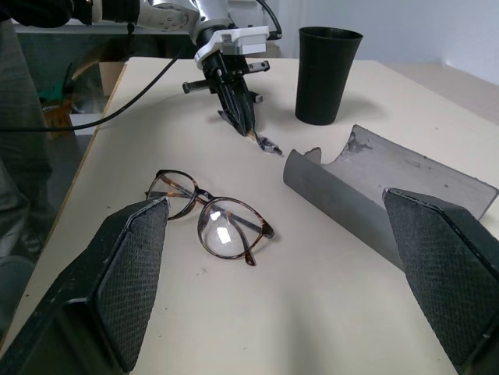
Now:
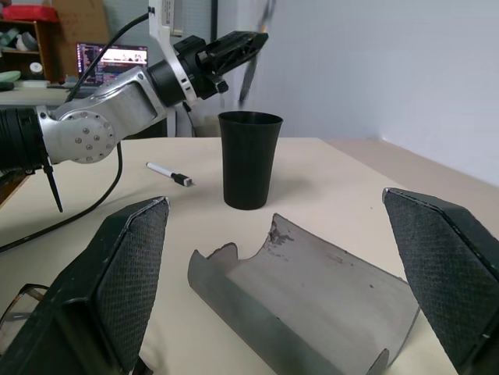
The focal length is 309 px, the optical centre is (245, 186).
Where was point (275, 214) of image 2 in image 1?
[355, 125]
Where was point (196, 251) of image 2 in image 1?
[293, 150]
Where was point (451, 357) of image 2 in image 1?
on the gripper
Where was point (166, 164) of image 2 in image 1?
hidden
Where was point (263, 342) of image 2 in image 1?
[356, 221]
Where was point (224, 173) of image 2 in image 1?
[299, 89]
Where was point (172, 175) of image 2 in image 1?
hidden
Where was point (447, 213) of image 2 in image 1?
on the gripper
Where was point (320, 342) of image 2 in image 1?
hidden
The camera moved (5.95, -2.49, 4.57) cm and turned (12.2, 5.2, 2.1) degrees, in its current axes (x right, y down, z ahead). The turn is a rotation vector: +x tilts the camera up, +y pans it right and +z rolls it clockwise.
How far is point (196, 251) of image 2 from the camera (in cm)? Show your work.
In image 1: (293, 150)
Lens distortion: small
Without the rotation = (293, 150) rotated by (-12.2, -5.2, -2.1) degrees = (264, 215)
Disparity in x = 264 - 196 = 68 px
Pixels from centre = 264 - 245 = 19 px
Depth = (focal length * move right - pixels from centre * move ahead) / disparity = (309 * 5.95 - 19 * 4.57) / 68 = (1838.55 - 86.83) / 68 = 1751.72 / 68 = 25.8 cm
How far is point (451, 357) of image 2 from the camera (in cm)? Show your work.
In image 1: it moves with the camera, so can't triangulate
Depth by eye ≈ 6.9 cm
